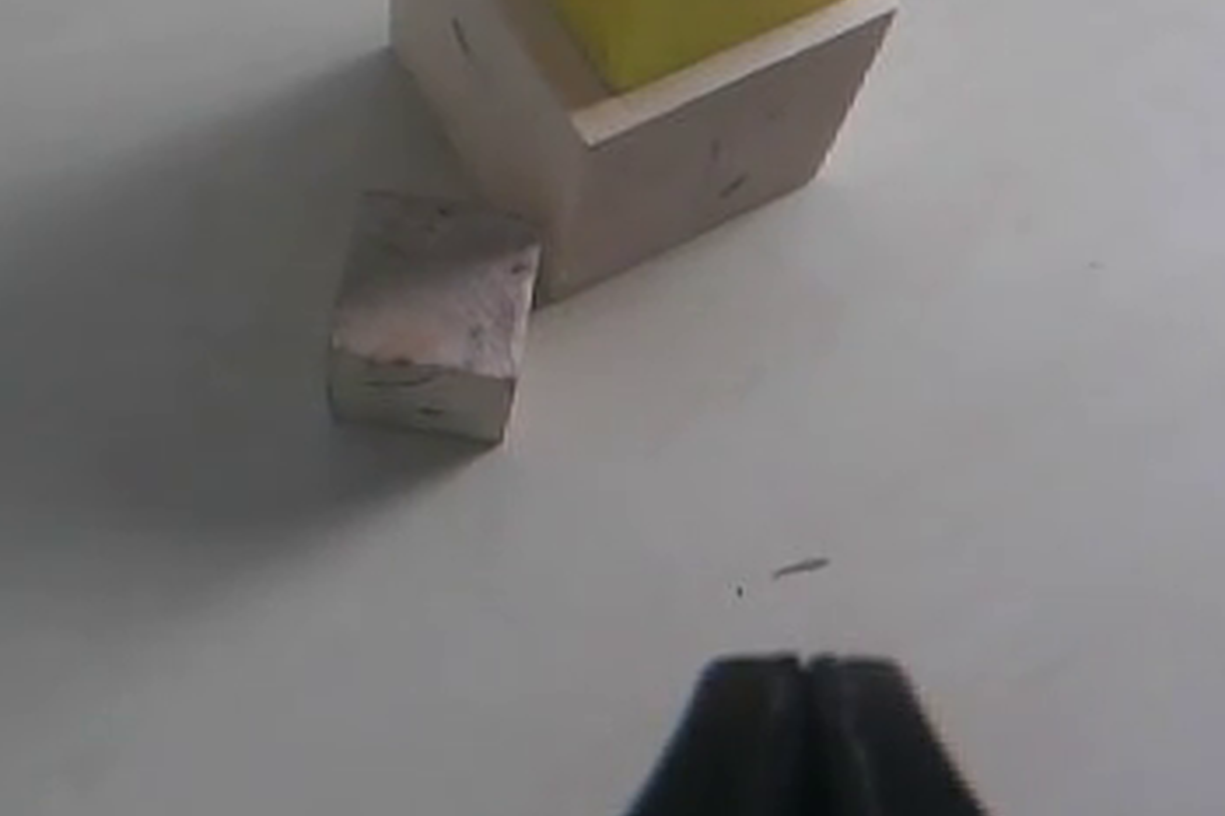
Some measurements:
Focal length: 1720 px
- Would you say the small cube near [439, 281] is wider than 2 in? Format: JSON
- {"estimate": false}
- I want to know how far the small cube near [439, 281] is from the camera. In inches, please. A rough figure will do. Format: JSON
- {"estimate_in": 14}
